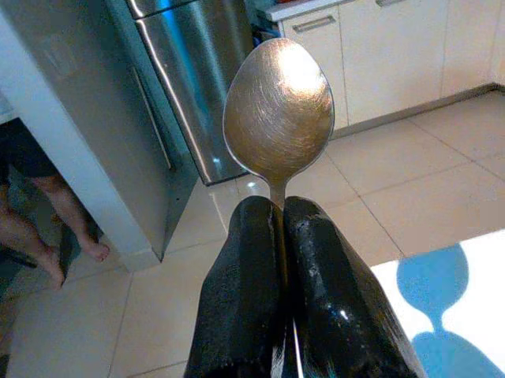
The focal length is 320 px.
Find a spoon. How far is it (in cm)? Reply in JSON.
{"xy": [278, 110], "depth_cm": 12.2}
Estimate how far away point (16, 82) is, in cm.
89.8
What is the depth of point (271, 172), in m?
0.12
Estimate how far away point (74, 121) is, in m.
0.98
